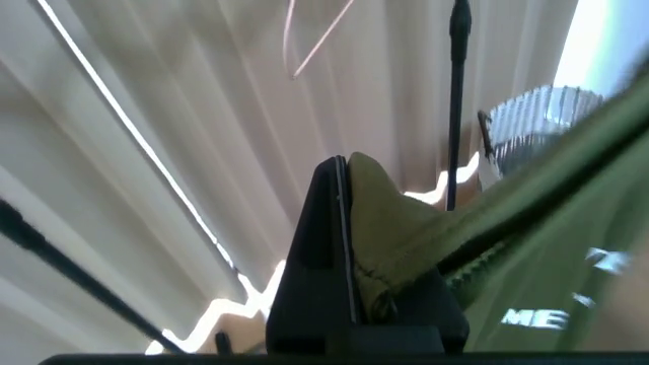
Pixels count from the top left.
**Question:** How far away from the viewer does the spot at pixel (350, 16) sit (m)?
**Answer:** 0.770 m, roughly.

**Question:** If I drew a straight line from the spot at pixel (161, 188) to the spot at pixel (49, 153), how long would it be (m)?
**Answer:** It comes to 0.217 m.

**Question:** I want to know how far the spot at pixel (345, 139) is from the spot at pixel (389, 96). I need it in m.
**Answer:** My estimate is 0.173 m.

